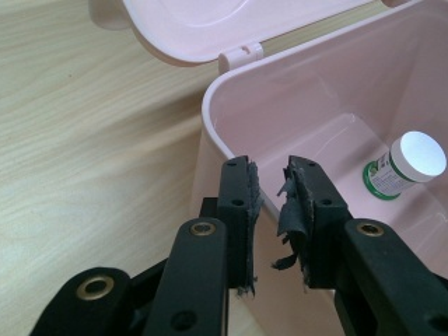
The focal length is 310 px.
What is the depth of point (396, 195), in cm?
26.8
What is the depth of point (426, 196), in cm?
28.9
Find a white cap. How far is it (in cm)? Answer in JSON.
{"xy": [417, 154], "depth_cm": 23.3}
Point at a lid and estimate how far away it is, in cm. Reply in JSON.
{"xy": [188, 30], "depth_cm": 18.2}
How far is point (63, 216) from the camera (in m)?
0.208
